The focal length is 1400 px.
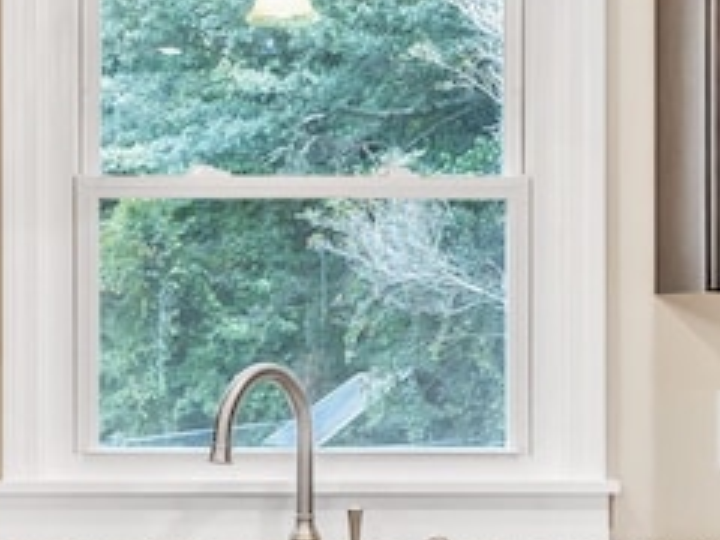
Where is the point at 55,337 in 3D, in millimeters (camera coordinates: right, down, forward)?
(-483, 107, 2197)

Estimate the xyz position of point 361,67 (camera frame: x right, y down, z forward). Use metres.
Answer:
(0.00, -0.33, 2.30)

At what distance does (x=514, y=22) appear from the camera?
231 centimetres

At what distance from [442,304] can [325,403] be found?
0.25 metres

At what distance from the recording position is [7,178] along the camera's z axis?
218 centimetres

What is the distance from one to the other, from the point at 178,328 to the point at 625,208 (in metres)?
0.74

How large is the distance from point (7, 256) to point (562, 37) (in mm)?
948

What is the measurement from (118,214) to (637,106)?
0.85m

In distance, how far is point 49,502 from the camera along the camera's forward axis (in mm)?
2159

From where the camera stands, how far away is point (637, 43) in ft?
7.47

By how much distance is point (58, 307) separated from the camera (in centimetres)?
220

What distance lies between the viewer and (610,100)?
2.27 metres

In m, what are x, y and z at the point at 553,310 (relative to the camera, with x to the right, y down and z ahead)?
(0.31, 0.06, 2.27)

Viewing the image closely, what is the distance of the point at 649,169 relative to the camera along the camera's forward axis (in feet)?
7.46

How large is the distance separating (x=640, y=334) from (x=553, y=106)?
39 centimetres

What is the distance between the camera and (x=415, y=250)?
230 cm

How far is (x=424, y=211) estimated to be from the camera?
2.31m

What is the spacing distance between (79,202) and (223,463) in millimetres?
511
